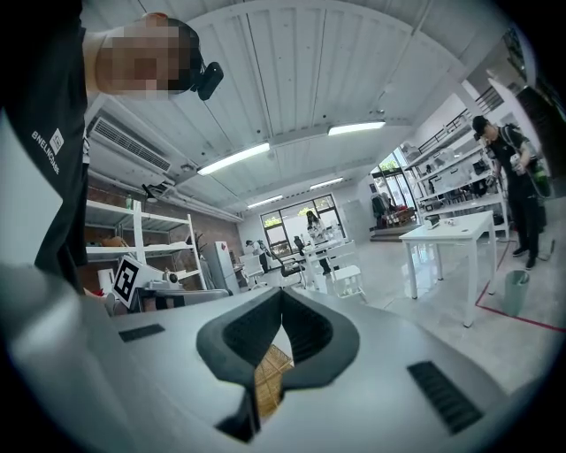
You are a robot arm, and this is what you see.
The camera's distance to point (202,192) is greater than its distance to point (281,149) by 0.64 meters.
Of point (354,119) and point (325,137), the more remote from the camera is point (325,137).
In camera coordinates, point (176,143) has a depth of 1.49 meters.
The camera sees point (296,189) at a depth of 4.51 meters.
The z-distance from the camera to point (327,278) is 2.75 meters.
The actual distance between point (327,278) and point (325,137) is close to 3.02 meters.
